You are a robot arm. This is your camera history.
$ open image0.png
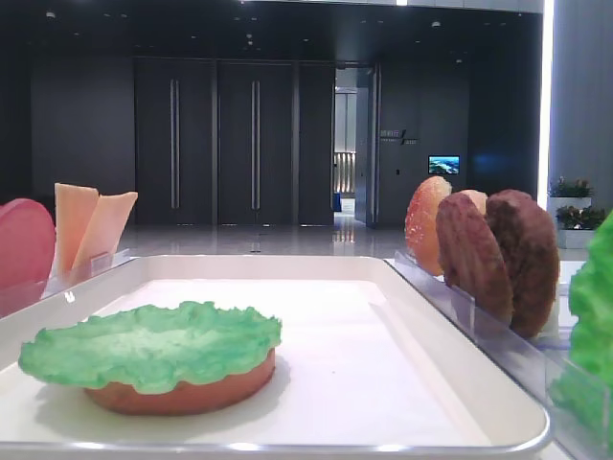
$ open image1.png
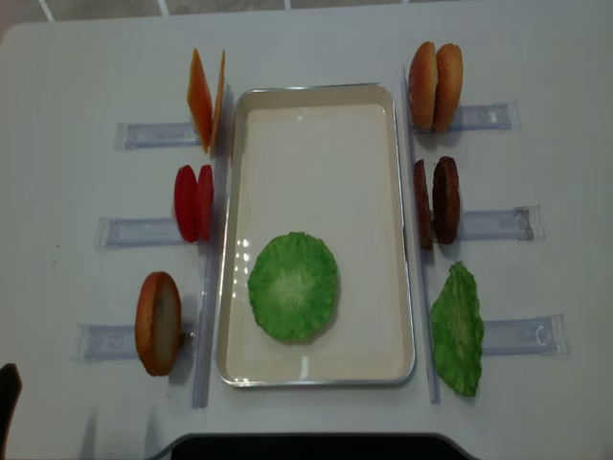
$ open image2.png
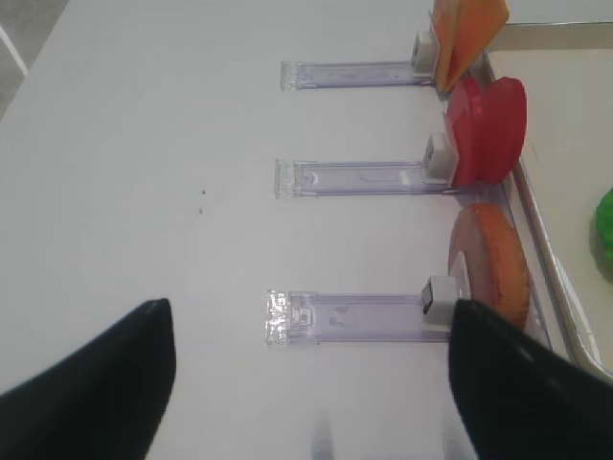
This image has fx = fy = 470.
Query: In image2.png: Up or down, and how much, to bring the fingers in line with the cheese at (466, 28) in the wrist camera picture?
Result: Shift 6.5 centimeters up to line up.
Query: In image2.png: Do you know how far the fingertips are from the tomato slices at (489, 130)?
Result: I estimate 26.8 centimeters.
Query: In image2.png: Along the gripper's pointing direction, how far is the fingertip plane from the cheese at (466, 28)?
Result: Roughly 34.4 centimeters ahead of the tips.
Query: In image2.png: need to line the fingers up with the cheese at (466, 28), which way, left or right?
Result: Right, no doubt.
